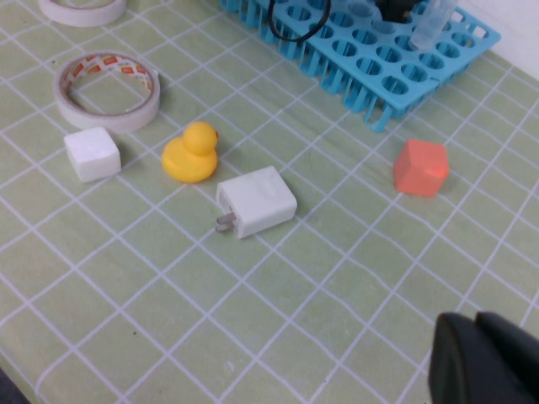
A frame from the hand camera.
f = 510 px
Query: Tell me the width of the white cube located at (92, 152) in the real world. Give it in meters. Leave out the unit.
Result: 0.038
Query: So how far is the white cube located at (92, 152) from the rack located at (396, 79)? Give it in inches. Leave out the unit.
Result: 11.7
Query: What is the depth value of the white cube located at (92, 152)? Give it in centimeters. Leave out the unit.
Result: 41.4
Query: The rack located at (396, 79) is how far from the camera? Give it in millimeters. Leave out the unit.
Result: 508
